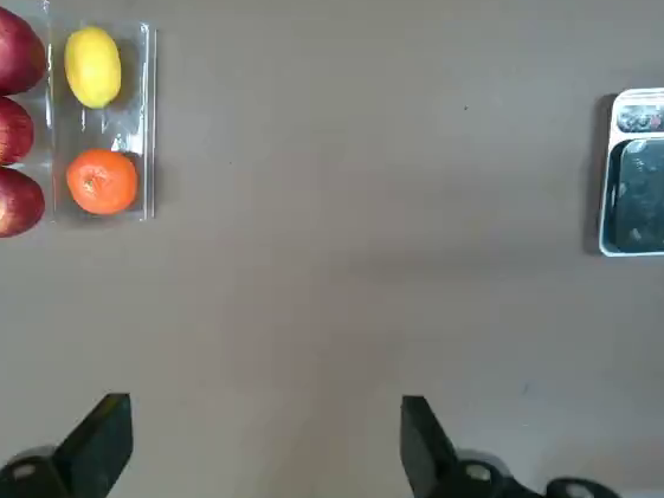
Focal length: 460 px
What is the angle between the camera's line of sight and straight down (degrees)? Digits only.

12

